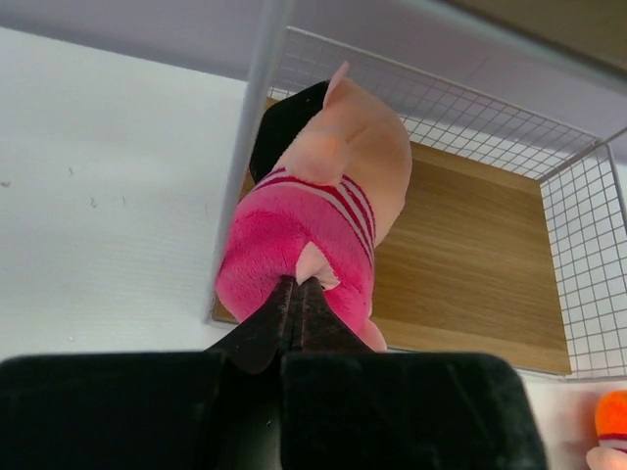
1. How far away from the viewer does pixel x=40, y=260 sit? [mm]
238 mm.
2. How far is pixel x=410, y=368 from where the picture was taken? [mm]
33 mm.
3. How far away from the viewer does pixel x=400, y=389 sit? [mm]
32 mm.
4. Camera-to-pixel x=516, y=423 range? [mm]
31 mm.
5. Compare the depth of pixel x=43, y=369 and pixel x=13, y=234. Which is farther?
Pixel x=13, y=234.
6. Tell me how far into the scene pixel x=313, y=304 sits, measured from the camera. [mm]
109 mm.
7. Roughly how far is pixel x=516, y=423 from pixel x=313, y=304 in the actual scene? [mm]
81 mm.
